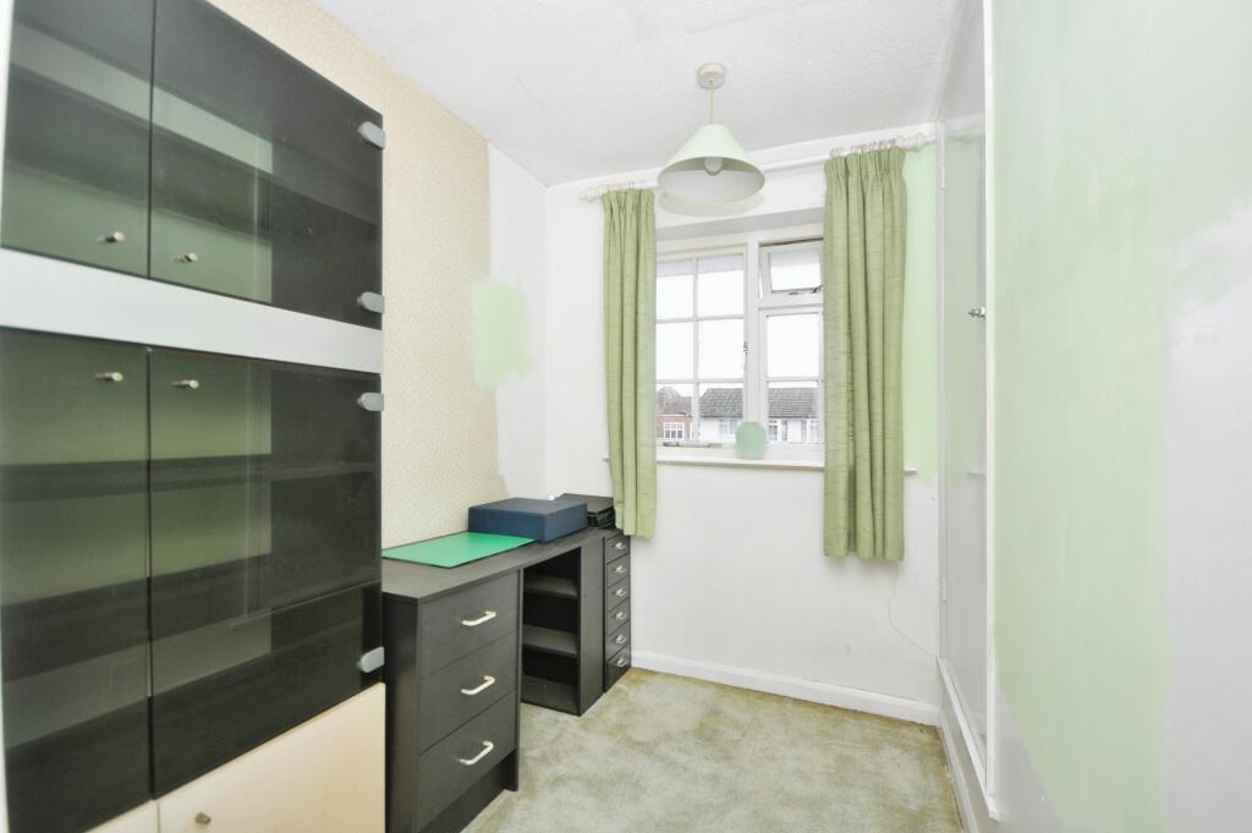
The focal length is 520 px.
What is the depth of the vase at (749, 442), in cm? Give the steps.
Opposite edges: (750, 420), (750, 460)
True size: about 18.3 cm
Size in pixels = 460 - 420 = 40 px
Distance = focal length * true size / size in pixels = 520 * 18.3 / 40 = 237.9 cm
